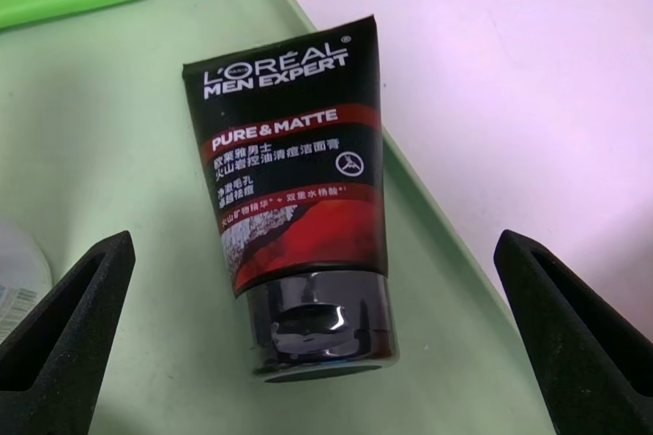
is the black face-wash tube thinner than 10 centimeters across
Return a boolean.
True
